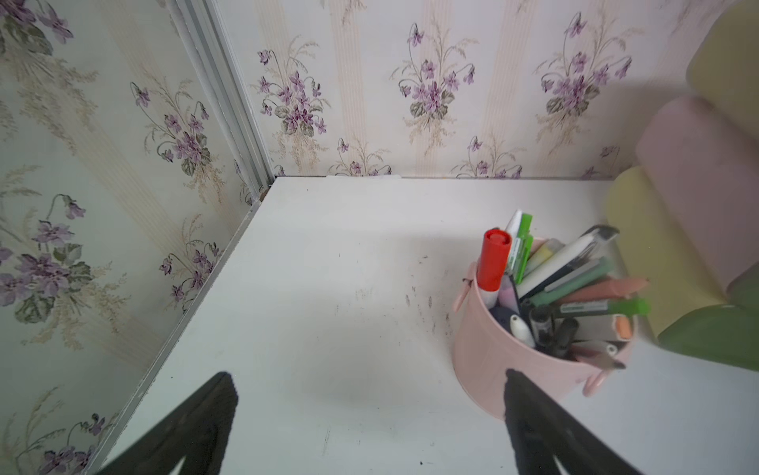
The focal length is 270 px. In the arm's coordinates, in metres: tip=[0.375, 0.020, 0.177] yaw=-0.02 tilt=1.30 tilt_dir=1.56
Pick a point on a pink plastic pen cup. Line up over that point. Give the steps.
Pink plastic pen cup: at (492, 362)
Where the gripper would land: (386, 471)
Error right in the image ≈ 0.077 m
Error up in the image ≈ 0.043 m
Image right, in the arm's axes = (cos(yaw), sin(yaw)) = (cos(-0.02), sin(-0.02)) = (1.000, -0.020)
Image up, in the arm's axes = (-sin(yaw), cos(yaw)) = (0.020, 1.000)
Move = error right × image right + error up × image up = 0.077 × (1.000, -0.020) + 0.043 × (0.020, 1.000) = (0.078, 0.041) m
New position = tip + move = (0.375, 0.020) + (0.078, 0.041) = (0.453, 0.061) m
Length of the move = √(0.078² + 0.041²) = 0.088 m
Lined up to begin with (within 0.02 m)? 0.088 ≥ 0.02, so no
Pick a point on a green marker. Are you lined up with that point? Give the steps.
Green marker: at (595, 307)
Where the gripper would land: (386, 471)
Error right in the image ≈ 0.135 m
Error up in the image ≈ 0.057 m
Image right, in the arm's axes = (cos(yaw), sin(yaw)) = (cos(-0.02), sin(-0.02)) = (1.000, -0.020)
Image up, in the arm's axes = (-sin(yaw), cos(yaw)) = (0.020, 1.000)
Move = error right × image right + error up × image up = 0.135 × (1.000, -0.020) + 0.057 × (0.020, 1.000) = (0.136, 0.054) m
New position = tip + move = (0.375, 0.020) + (0.136, 0.054) = (0.511, 0.074) m
Length of the move = √(0.136² + 0.054²) = 0.146 m
Lined up (within 0.02 m)? 0.146 ≥ 0.02, so no
